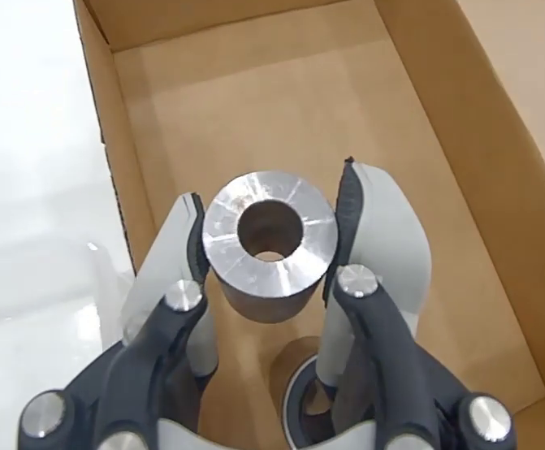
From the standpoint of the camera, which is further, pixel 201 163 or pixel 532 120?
pixel 201 163

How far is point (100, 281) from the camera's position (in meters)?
0.236

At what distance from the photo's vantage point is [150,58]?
26.1 cm

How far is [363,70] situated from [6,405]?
304mm

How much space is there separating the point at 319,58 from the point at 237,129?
0.081 meters

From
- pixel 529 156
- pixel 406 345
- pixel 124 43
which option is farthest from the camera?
pixel 124 43

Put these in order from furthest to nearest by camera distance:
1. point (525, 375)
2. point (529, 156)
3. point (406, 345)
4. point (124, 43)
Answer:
point (124, 43) → point (525, 375) → point (529, 156) → point (406, 345)

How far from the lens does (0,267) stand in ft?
0.770

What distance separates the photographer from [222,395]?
0.223 m

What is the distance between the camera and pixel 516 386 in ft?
0.762

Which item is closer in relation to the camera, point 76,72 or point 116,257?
point 116,257

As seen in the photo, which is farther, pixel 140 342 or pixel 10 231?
pixel 10 231

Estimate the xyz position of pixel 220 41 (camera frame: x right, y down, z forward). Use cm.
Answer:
(-3.8, -13.0, 26.6)

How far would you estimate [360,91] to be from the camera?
266mm

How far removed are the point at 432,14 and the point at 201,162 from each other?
0.177 meters

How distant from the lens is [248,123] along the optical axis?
0.840 feet

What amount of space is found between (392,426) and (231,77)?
0.244 m

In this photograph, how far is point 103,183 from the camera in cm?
24.8

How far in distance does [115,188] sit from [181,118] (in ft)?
0.304

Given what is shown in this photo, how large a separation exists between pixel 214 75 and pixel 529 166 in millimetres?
203

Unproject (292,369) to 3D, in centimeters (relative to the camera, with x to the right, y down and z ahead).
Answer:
(1.1, 8.2, 22.6)

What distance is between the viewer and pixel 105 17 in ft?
0.751

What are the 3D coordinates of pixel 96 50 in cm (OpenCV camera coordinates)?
(-10.1, -9.9, 21.5)
